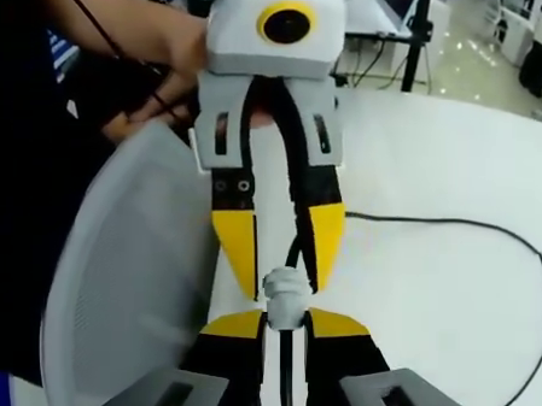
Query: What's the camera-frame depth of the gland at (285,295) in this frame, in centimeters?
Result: Approx. 11.7 centimeters.
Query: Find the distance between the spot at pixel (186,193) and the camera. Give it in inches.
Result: Approx. 13.4 inches.
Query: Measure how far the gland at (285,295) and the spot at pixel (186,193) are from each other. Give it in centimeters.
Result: Approx. 26.3 centimeters.
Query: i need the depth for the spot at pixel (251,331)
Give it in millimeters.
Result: Approx. 86 millimeters.
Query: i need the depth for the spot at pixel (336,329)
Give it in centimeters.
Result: Approx. 8.8 centimeters.
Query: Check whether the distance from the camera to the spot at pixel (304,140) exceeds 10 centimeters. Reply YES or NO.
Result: YES.
